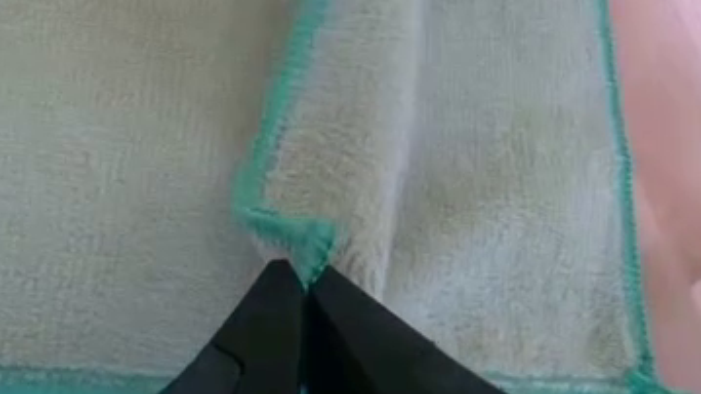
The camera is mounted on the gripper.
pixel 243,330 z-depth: 7.4 centimeters.
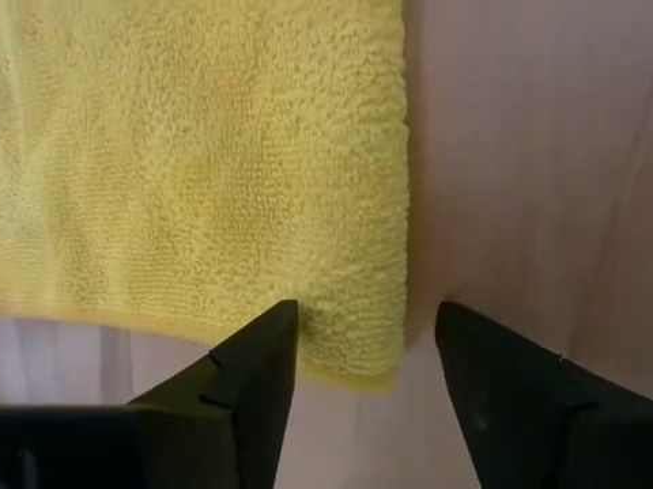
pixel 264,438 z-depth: 7.8 centimeters.
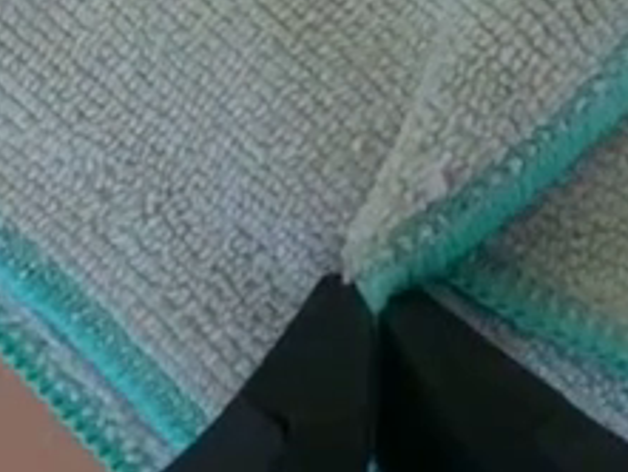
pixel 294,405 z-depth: 7.6 centimeters.
